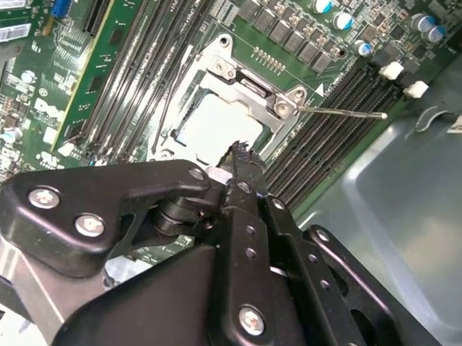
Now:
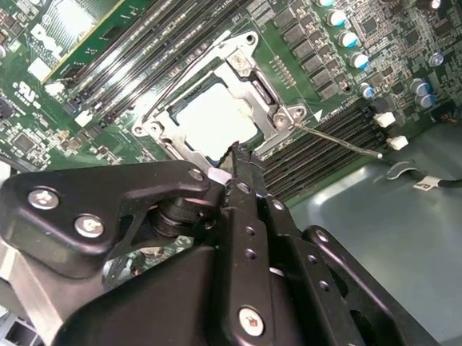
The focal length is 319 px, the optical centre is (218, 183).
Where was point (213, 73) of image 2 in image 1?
[199, 86]
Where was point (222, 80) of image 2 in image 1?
[210, 90]
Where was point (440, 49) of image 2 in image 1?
out of view
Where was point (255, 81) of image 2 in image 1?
[243, 80]
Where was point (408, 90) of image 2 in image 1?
[411, 30]
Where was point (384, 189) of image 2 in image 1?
[418, 144]
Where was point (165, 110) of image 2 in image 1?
[169, 136]
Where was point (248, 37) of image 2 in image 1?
[222, 40]
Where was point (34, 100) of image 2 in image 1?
[57, 164]
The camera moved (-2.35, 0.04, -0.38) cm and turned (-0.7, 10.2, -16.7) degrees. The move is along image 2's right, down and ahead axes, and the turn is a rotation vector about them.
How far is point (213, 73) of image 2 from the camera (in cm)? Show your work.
Match in image 1: (199, 86)
Lens distortion: small
With the camera's turn undone = (199, 86) rotated by (0.7, -10.2, 16.7) degrees = (172, 70)
Disparity in x = 172 - 213 = -41 px
Pixels from centre = 172 - 218 = -46 px
Depth = (focal length × move right - pixels from centre × move ahead) / disparity = (319 × (-2.35) - (-46) × (-0.38)) / (-41) = (-749.65 - 17.48) / (-41) = -767.13 / (-41) = 18.7 cm
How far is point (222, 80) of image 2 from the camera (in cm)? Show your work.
Match in image 1: (210, 90)
Lens distortion: small
With the camera's turn undone = (210, 90) rotated by (0.7, -10.2, 16.7) degrees = (181, 78)
Disparity in x = 181 - 222 = -41 px
Pixels from centre = 181 - 218 = -37 px
Depth = (focal length × move right - pixels from centre × move ahead) / disparity = (319 × (-2.35) - (-37) × (-0.38)) / (-41) = (-749.65 - 14.06) / (-41) = -763.71 / (-41) = 18.6 cm
